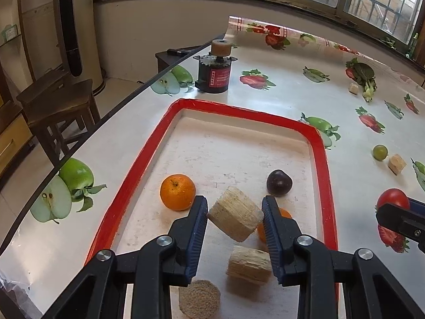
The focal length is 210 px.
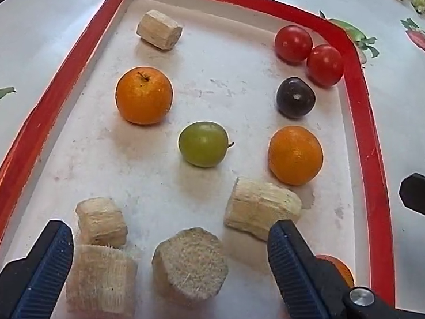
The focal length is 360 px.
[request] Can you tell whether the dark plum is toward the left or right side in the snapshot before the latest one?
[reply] Right.
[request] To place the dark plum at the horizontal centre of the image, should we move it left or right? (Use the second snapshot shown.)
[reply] Left.
